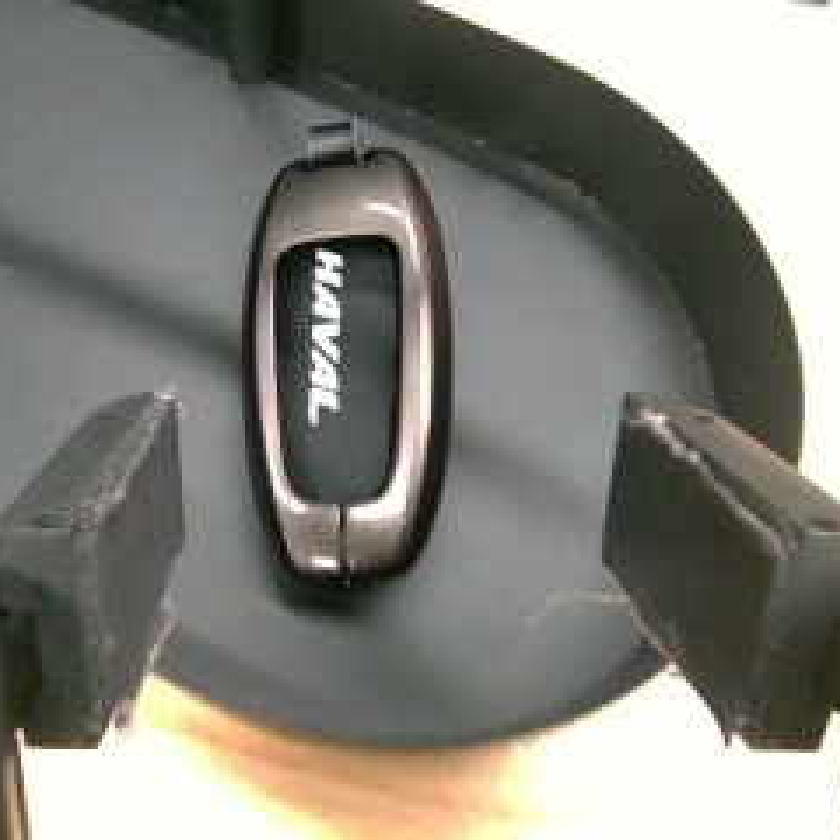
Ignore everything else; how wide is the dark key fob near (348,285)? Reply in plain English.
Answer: I'd say 3.9 cm.
